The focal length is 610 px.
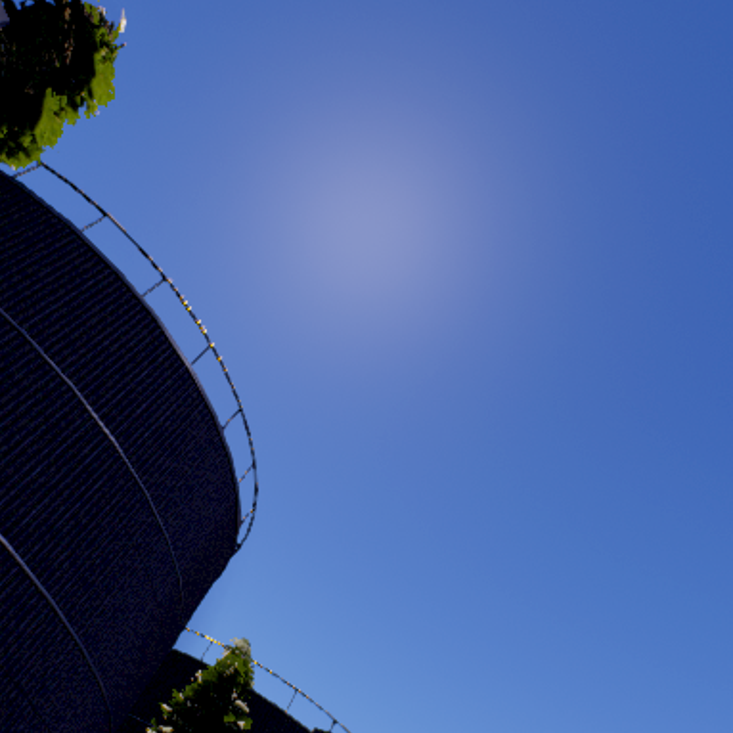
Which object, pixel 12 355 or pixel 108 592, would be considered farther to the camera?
pixel 108 592

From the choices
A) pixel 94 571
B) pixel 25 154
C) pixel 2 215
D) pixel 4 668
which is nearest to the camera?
pixel 4 668

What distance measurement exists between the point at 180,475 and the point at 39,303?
519cm

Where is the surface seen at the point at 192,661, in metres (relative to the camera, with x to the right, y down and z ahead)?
(-7.48, 12.50, 24.54)

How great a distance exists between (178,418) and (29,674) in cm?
631

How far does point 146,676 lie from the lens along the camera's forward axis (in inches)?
595

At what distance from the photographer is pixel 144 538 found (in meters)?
13.3

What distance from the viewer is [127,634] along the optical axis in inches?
516

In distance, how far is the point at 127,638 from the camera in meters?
13.1

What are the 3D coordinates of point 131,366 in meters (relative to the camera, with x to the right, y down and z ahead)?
(-5.52, 0.00, 13.57)

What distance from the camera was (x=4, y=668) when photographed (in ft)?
32.8

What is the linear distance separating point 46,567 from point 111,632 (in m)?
2.62

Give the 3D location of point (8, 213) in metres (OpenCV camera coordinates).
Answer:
(-8.14, -3.46, 13.04)

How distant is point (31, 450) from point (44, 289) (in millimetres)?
3655

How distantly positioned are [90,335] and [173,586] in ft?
21.7

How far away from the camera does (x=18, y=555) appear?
10416 millimetres

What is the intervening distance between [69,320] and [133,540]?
5.09 m

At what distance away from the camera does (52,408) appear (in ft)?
38.3

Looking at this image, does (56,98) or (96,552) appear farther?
(96,552)

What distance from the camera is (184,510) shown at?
1468cm

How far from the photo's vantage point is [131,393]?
13388 millimetres

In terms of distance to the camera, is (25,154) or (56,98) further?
(25,154)

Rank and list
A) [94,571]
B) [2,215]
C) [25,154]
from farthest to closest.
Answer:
[2,215], [94,571], [25,154]
